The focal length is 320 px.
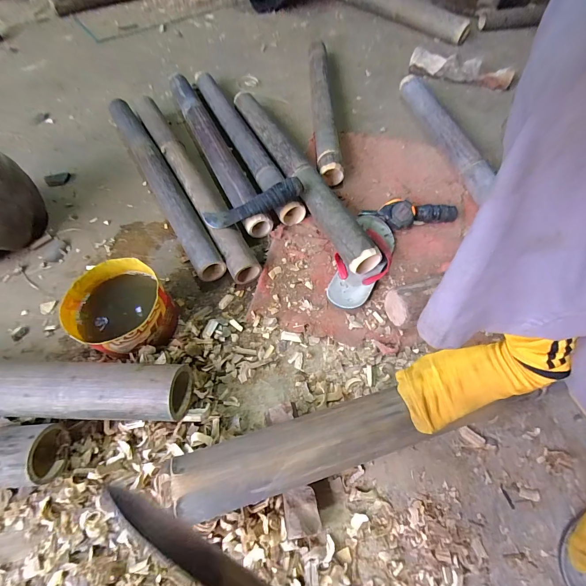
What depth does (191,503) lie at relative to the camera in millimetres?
349

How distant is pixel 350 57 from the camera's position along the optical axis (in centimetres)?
99.2

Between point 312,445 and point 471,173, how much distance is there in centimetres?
63.8

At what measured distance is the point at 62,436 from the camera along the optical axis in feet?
1.52

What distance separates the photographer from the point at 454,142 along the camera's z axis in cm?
71.7

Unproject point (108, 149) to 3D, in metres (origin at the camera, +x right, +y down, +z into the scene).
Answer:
(-0.491, -0.383, 0.847)

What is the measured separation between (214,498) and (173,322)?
0.954 ft

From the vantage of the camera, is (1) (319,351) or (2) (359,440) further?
(1) (319,351)

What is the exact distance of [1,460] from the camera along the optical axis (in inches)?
15.54

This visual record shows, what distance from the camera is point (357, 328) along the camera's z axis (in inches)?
22.16

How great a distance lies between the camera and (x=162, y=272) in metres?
0.63

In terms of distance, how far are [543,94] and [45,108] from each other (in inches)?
49.78

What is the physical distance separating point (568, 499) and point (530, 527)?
0.222 feet

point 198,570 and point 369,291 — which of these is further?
point 369,291

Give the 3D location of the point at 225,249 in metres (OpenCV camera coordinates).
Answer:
(-0.128, -0.081, 0.599)

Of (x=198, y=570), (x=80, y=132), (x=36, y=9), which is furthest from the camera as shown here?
(x=36, y=9)

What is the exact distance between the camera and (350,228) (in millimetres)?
584

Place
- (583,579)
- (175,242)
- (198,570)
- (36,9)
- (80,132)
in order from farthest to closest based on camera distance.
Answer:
1. (36,9)
2. (80,132)
3. (175,242)
4. (583,579)
5. (198,570)

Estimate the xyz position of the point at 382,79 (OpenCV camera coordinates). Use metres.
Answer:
(0.261, -0.620, 0.926)

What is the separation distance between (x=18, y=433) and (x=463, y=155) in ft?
2.98

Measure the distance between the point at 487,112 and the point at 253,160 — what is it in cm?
65.5

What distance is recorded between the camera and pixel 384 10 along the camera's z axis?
109.6 centimetres

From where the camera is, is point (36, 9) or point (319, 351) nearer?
point (319, 351)
